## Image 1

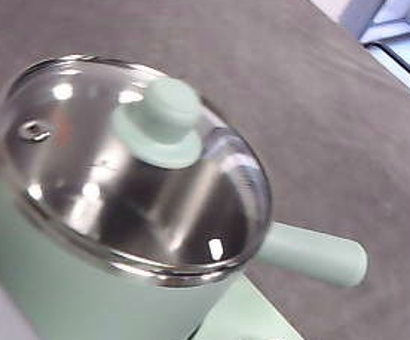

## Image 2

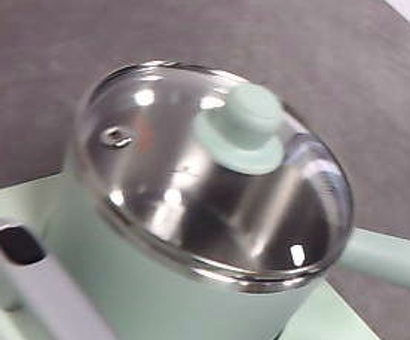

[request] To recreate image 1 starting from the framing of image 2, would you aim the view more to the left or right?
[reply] Right.
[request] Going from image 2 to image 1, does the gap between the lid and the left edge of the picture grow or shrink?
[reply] Shrink.
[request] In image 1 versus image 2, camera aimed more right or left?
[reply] Right.
